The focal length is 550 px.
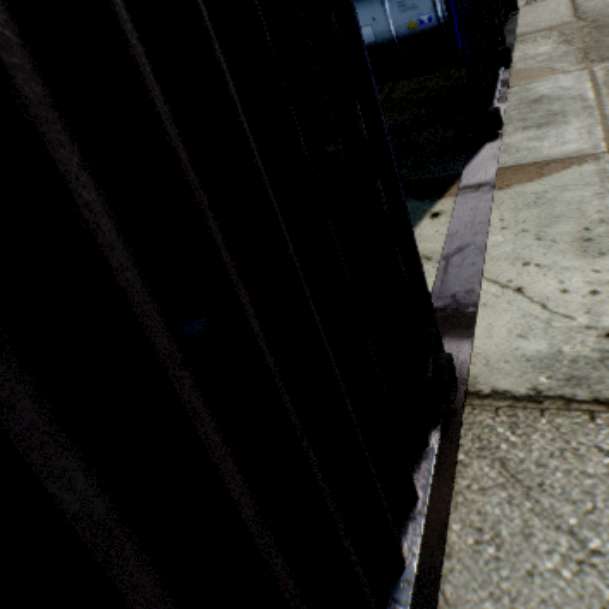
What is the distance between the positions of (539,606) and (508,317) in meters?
2.61

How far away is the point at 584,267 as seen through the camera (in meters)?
5.70

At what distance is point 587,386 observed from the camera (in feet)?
14.9

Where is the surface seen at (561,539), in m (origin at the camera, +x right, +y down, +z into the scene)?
(1.56, 1.39, 3.71)

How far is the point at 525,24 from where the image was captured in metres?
14.9

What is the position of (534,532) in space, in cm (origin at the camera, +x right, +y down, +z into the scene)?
(143, 139, 379)

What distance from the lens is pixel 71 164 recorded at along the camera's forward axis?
1435 millimetres

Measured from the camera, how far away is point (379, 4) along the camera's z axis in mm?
14240

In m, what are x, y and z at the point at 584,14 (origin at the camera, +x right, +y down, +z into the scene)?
(7.31, -7.64, 13.89)

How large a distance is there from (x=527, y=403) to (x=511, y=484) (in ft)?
2.46

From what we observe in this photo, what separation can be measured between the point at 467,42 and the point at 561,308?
16.5ft

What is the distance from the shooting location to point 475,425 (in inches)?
180

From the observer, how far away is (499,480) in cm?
414

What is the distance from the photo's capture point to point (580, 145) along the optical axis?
789cm

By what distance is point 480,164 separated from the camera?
8.27m
